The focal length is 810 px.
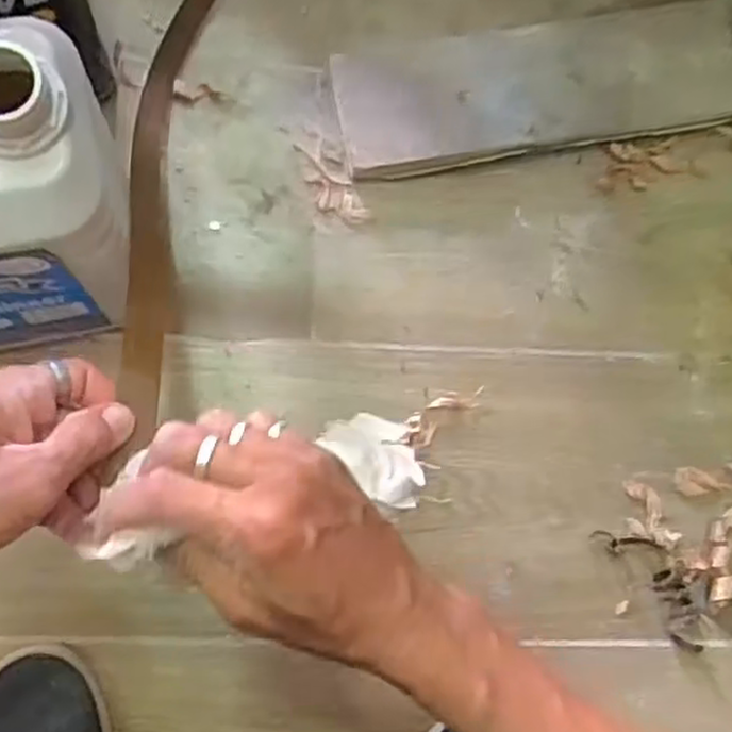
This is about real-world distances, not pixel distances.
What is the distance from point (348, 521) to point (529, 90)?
1.247 feet

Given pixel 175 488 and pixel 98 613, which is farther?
pixel 98 613

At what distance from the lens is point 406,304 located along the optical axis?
1.847 ft

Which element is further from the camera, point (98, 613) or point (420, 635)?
point (98, 613)

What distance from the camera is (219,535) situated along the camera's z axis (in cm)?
29.6

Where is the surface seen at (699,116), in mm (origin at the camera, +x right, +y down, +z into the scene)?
(239, -179, 600)

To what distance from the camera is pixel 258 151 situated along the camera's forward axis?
23.12 inches

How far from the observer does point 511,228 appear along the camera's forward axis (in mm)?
580

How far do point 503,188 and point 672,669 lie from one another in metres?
0.35

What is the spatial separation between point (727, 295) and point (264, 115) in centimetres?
35.9

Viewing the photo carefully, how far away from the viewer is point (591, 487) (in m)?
0.56

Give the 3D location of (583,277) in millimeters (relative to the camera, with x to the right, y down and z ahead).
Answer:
(156, -64, 592)

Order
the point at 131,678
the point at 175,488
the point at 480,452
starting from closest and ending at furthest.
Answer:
the point at 175,488, the point at 131,678, the point at 480,452

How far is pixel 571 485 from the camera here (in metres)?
0.56

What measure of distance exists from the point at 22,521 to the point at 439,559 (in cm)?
31.3

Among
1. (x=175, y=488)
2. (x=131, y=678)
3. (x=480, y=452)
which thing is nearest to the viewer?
(x=175, y=488)

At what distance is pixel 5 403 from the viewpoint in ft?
1.04

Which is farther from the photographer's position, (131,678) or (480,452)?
(480,452)

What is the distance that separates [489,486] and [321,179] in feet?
0.80

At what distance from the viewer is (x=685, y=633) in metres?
0.55

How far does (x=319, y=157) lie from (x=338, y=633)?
1.202ft

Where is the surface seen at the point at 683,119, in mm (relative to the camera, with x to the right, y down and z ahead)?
(227, -176, 599)

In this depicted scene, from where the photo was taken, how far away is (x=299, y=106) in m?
0.60
